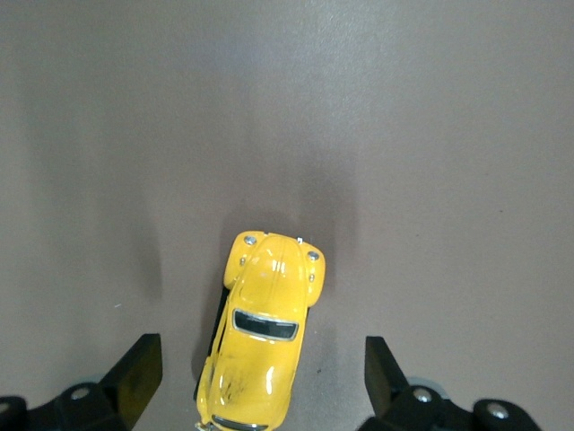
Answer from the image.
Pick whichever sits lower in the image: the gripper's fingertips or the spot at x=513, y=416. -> the spot at x=513, y=416
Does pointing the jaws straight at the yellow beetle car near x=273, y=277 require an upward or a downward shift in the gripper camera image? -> up
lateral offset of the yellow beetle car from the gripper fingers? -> 0.4 cm to the right
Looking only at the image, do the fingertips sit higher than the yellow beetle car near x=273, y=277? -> no
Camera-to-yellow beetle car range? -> roughly 15.4 cm
